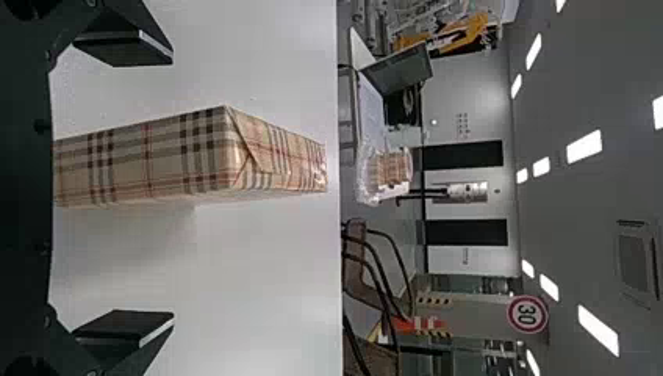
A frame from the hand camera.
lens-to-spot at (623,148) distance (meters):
3.65
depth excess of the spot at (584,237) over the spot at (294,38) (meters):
4.40
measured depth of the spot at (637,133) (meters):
3.36
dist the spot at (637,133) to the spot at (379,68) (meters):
3.58
